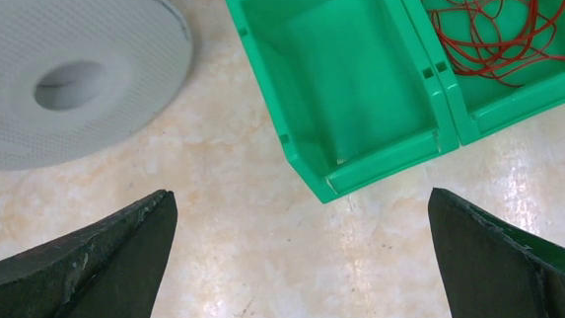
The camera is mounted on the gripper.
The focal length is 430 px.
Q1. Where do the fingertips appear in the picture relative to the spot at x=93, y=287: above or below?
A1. Above

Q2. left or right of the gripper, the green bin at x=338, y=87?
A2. Right

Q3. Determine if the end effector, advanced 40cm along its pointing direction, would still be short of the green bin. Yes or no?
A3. No

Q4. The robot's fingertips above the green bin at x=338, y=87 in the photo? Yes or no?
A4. No

